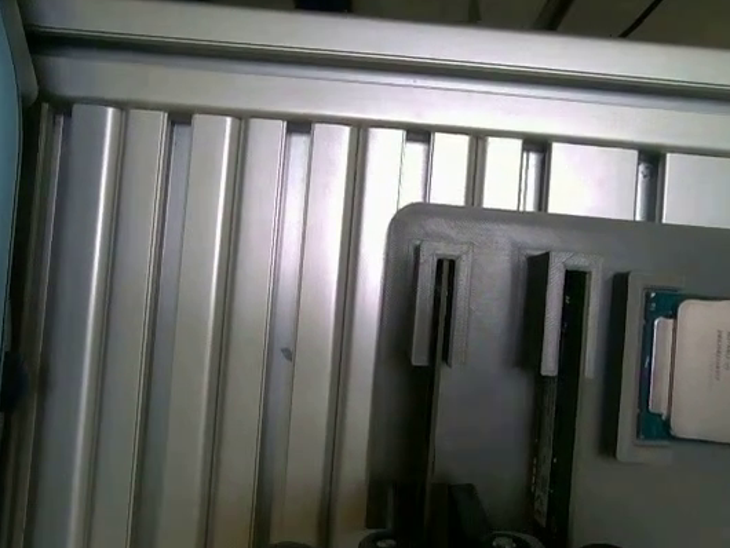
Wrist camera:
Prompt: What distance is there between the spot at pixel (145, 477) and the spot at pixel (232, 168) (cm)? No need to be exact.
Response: 11

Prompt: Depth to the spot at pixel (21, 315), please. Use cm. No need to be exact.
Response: 18

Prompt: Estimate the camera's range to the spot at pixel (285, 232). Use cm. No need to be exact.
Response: 19

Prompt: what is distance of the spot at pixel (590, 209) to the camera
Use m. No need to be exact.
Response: 0.18

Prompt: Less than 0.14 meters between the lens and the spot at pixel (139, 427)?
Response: no

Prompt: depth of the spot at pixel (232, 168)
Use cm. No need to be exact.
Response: 19

